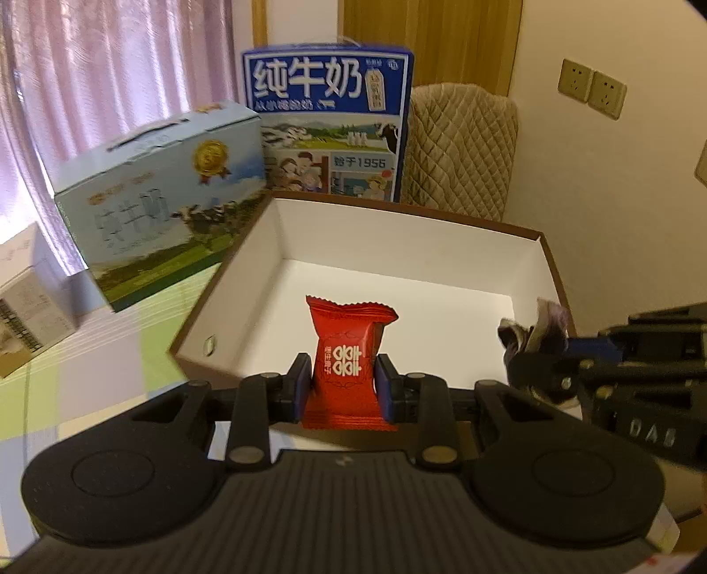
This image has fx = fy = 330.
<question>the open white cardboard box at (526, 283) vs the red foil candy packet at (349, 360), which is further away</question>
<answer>The open white cardboard box.</answer>
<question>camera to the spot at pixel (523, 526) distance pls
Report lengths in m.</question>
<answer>0.037 m.</answer>
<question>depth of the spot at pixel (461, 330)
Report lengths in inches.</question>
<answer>15.6 in.</answer>
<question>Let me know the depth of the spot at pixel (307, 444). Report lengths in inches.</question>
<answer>11.7 in.</answer>
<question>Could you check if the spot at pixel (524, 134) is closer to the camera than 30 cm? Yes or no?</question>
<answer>No.</answer>
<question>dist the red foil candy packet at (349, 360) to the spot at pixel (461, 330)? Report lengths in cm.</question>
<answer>29.4 cm.</answer>
